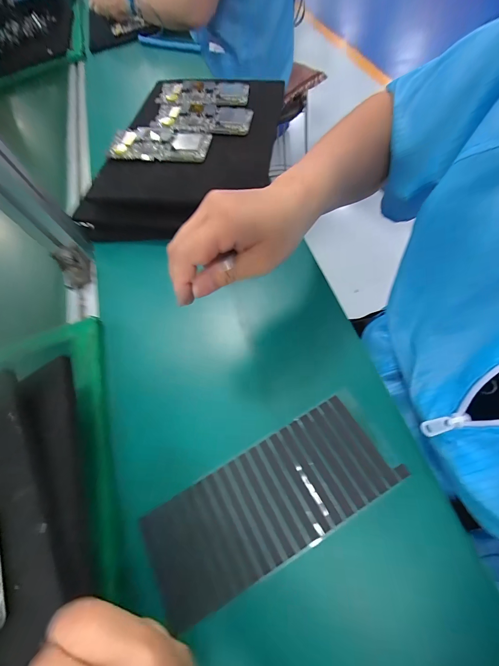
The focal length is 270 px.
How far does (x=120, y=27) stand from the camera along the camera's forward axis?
688mm

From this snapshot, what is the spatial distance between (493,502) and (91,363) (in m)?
0.373

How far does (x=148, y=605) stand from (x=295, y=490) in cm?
14.7

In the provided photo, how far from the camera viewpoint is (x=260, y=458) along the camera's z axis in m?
0.271

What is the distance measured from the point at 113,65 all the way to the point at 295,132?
2.443 ft

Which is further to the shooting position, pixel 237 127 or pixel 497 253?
pixel 237 127

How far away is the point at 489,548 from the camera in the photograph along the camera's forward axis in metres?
0.218

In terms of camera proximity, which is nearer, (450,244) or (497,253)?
(497,253)

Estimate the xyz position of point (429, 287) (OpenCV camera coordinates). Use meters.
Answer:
(0.159, -0.040, 0.243)

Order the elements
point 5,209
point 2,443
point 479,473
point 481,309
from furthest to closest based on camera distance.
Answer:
point 5,209 > point 2,443 > point 481,309 > point 479,473

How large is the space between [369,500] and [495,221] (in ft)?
0.790

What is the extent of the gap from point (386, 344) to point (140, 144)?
44.6 cm

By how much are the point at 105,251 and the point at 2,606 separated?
37.9cm

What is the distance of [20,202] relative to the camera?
309mm

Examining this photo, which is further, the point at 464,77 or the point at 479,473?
the point at 464,77

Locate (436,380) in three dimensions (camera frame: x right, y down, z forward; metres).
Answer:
(0.154, 0.039, 0.225)

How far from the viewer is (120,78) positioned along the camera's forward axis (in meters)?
0.717

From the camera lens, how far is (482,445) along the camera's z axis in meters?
0.180

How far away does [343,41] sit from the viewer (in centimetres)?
162.1

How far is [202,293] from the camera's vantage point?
0.212 meters

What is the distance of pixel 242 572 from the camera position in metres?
0.235

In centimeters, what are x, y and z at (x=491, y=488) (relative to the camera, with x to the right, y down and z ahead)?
(15.3, 9.8, 17.4)

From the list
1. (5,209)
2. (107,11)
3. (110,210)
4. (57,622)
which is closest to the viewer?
(57,622)
